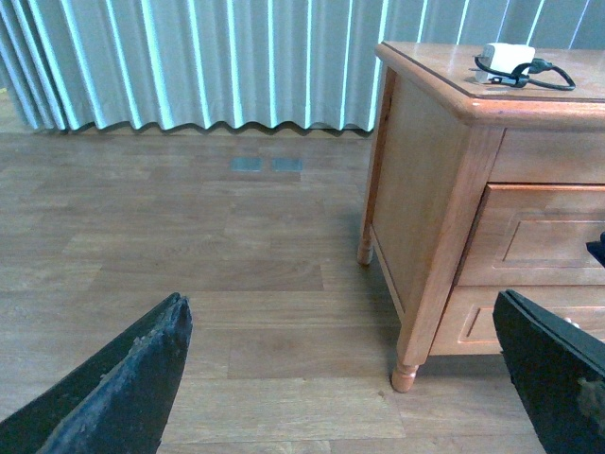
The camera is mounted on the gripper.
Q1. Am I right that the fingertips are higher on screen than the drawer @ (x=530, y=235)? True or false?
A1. False

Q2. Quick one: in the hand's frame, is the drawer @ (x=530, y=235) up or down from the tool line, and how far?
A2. 0.158 m down

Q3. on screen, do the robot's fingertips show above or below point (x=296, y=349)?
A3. Above

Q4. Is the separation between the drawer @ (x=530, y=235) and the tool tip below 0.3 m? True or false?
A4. False

